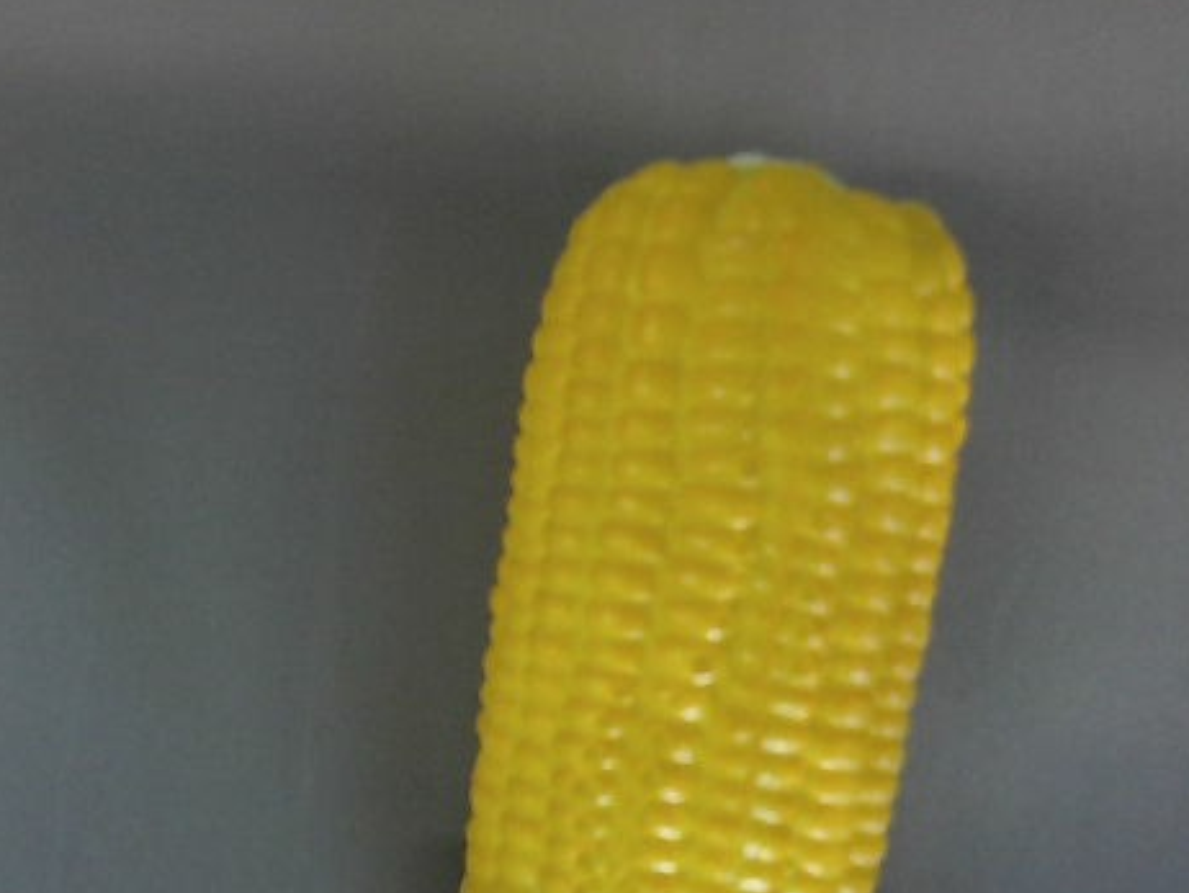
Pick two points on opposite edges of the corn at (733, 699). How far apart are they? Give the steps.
Physical span ≈ 4.8 cm
Endpoints: (488, 662), (908, 726)
Span in pixels = √((908 - 488)² + (726 - 662)²) = 425 px
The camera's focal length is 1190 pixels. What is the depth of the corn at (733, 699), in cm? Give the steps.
Distance = focal length × physical span / span in pixels = 1190 × 4.8 / 425 = 13.4 cm
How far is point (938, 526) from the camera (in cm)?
12.9
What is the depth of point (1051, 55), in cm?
16.4
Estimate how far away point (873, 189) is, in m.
0.165
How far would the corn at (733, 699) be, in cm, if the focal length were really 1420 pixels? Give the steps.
Distance = focal length × physical span / span in pixels = 1420 × 4.8 / 425 = 16.0 cm
